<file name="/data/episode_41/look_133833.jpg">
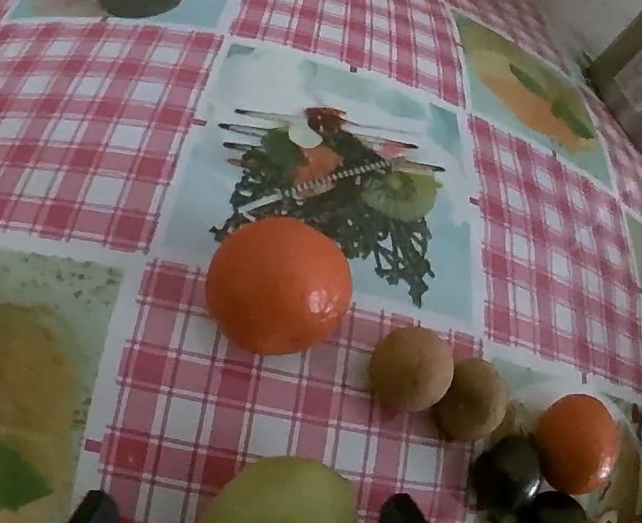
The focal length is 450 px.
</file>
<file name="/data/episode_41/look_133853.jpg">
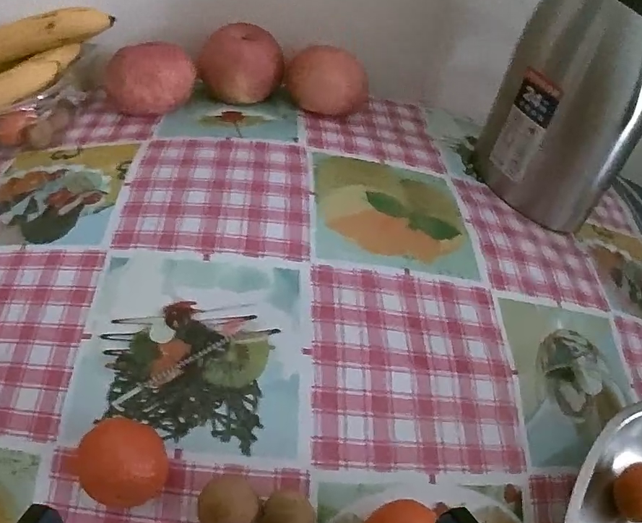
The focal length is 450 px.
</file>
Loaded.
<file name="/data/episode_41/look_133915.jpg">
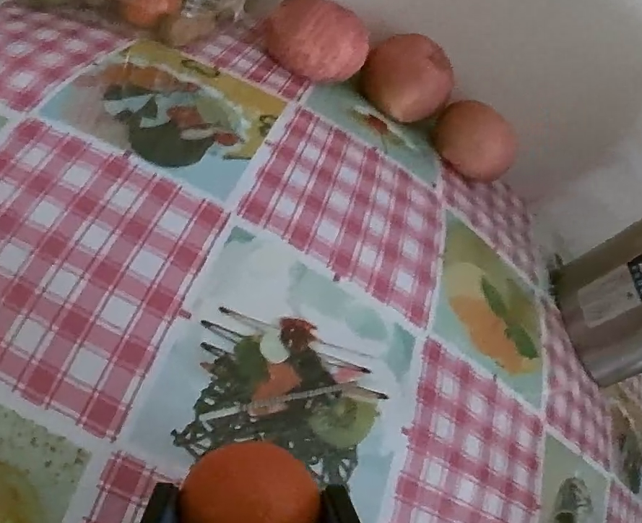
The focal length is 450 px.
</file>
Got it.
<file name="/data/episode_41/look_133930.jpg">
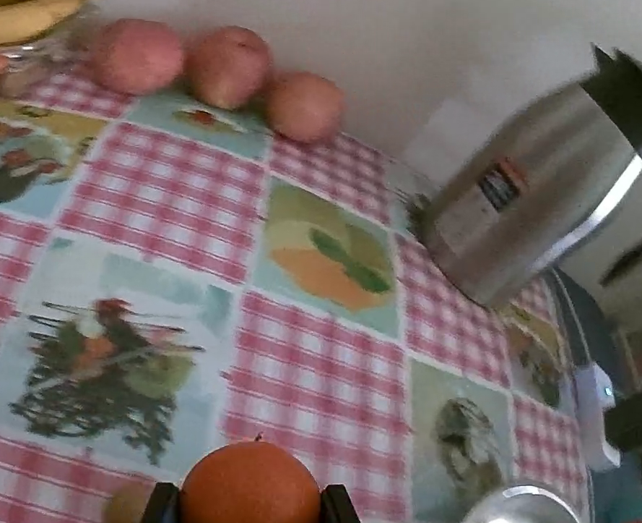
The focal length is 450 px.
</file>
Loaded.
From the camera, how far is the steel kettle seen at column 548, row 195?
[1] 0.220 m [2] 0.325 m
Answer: [2] 0.325 m
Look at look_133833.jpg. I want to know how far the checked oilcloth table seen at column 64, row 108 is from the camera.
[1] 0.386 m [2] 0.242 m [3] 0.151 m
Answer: [3] 0.151 m
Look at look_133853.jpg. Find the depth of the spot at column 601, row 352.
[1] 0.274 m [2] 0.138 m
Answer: [1] 0.274 m
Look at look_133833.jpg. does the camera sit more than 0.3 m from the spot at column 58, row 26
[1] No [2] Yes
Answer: [1] No
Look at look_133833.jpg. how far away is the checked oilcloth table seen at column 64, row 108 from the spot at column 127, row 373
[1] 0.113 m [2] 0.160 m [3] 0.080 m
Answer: [1] 0.113 m
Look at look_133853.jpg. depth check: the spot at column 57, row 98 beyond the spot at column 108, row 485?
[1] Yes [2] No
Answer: [1] Yes
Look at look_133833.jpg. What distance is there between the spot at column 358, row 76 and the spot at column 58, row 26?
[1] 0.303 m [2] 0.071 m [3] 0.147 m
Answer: [3] 0.147 m
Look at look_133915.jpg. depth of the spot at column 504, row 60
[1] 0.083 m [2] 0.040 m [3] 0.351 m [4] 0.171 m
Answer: [3] 0.351 m
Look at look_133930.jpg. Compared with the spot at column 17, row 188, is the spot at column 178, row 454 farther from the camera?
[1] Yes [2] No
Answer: [2] No
